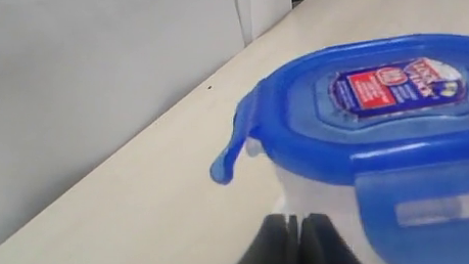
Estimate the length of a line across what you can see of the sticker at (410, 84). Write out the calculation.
True size ≈ 3.7 cm
Edges: (332, 97), (461, 77)
Size in pixels = sqrt((461 - 332)^2 + (97 - 77)^2) = 131 px
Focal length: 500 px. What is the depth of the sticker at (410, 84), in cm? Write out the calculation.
Depth = focal length * true size / size in pixels = 500 * 3.7 / 131 = 14.1 cm
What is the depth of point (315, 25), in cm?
80.3
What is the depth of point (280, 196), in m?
0.404
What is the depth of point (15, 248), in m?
0.402
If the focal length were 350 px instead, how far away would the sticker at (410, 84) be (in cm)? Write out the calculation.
Depth = focal length * true size / size in pixels = 350 * 3.7 / 131 = 9.9 cm
